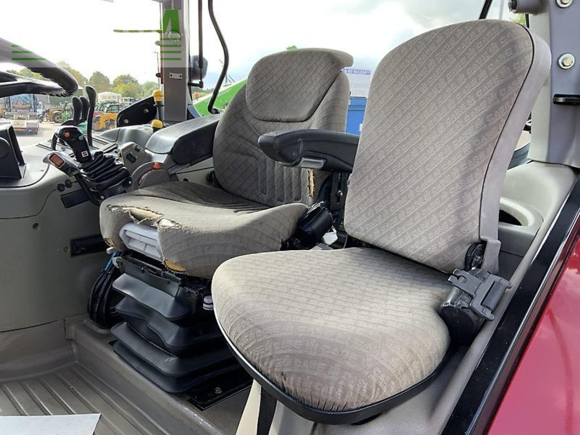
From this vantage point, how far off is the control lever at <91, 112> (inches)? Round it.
Its depth is about 84 in.
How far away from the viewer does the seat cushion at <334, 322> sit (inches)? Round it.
Around 44 in.
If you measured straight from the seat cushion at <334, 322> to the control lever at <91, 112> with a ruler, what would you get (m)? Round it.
The distance is about 1.27 m.
